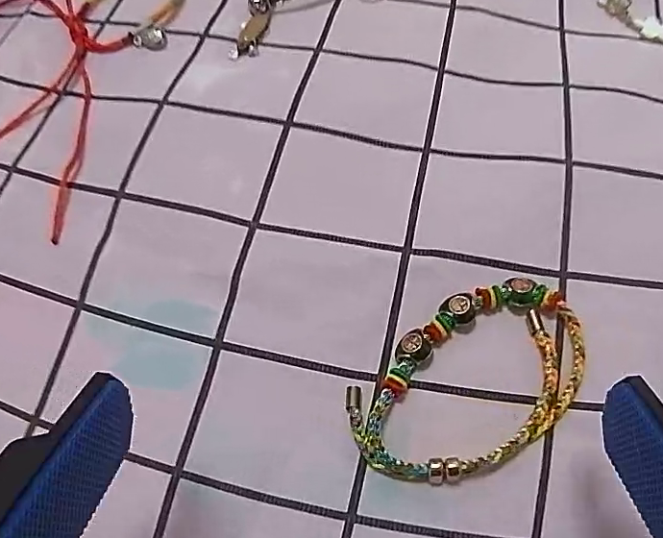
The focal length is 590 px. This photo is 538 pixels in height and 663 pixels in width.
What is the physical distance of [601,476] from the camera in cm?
13.7

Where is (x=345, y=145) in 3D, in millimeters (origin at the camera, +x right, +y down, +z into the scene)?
(4, -40, 188)

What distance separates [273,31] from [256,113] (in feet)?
0.14

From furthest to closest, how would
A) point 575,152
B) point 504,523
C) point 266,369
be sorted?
point 575,152 > point 266,369 > point 504,523

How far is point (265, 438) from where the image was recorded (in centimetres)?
15.0

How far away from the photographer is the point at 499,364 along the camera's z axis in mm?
153

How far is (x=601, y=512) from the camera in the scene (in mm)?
132

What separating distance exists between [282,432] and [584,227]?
0.11 m

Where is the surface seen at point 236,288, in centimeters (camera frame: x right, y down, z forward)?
(-2.7, 0.6, 16.9)

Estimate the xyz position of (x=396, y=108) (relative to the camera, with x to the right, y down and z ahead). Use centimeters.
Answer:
(2.2, -5.5, 19.5)

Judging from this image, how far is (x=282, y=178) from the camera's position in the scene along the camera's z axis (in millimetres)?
184

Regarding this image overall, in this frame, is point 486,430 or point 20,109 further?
point 20,109

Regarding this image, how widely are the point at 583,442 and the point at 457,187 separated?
85 mm

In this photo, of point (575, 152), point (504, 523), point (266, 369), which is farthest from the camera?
point (575, 152)

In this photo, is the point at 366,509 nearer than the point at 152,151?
Yes

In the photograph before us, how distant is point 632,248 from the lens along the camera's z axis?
0.16 metres

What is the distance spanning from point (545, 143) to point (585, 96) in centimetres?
3.0

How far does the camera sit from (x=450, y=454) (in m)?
0.14

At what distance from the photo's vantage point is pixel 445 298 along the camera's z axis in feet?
0.53

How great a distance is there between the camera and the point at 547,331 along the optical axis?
15.5 cm

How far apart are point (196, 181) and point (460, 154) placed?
86 mm

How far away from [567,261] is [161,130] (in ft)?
0.46
